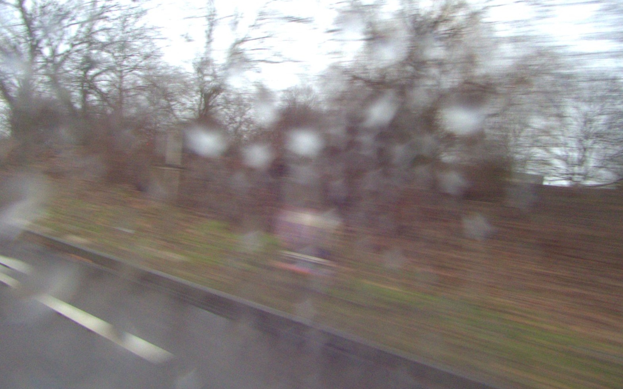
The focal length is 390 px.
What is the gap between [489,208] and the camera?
8.95m

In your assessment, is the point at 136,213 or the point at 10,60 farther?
the point at 10,60

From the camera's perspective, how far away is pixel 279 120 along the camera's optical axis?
12.9m

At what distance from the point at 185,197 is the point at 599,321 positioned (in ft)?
34.5

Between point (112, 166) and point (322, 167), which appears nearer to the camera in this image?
point (322, 167)

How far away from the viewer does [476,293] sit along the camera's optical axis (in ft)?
20.4

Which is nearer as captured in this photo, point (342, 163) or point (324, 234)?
point (324, 234)

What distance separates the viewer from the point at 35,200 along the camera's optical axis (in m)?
12.5

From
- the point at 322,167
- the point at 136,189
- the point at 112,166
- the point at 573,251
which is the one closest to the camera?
the point at 573,251

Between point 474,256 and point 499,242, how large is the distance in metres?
0.78

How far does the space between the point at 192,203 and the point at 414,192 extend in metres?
6.36

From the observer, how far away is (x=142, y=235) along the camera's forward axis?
345 inches

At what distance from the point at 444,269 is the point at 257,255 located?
11.5ft

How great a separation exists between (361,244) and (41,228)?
6.52m

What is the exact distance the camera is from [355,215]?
9535 mm

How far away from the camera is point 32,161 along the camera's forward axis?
17.9 m

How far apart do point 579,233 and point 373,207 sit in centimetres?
421

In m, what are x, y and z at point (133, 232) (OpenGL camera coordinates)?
(-4.08, -0.83, -8.97)

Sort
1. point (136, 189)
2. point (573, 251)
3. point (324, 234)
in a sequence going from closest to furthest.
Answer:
1. point (324, 234)
2. point (573, 251)
3. point (136, 189)

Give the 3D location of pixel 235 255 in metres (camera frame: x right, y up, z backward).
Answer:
(-1.47, -1.15, -7.61)

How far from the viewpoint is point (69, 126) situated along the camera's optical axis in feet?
80.2

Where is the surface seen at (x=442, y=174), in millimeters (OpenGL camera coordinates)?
(3294, 493, -9920)

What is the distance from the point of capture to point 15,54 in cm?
1489
